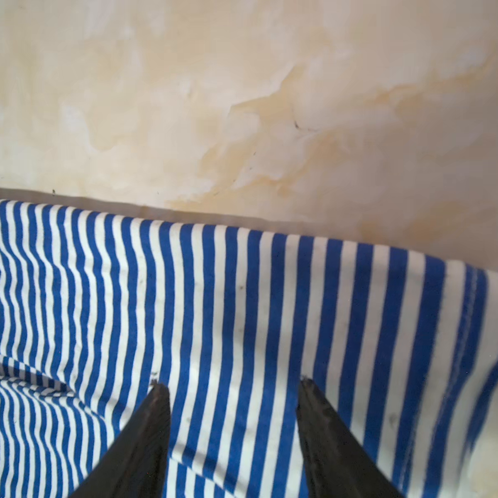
Would the hem at (x=491, y=310) get closer to the centre if the camera's view shifted left?
Answer:
No.
Is the hem at (x=491, y=310) inside a full-height crop that spans from the image's right edge to the gripper?
Answer:
Yes.
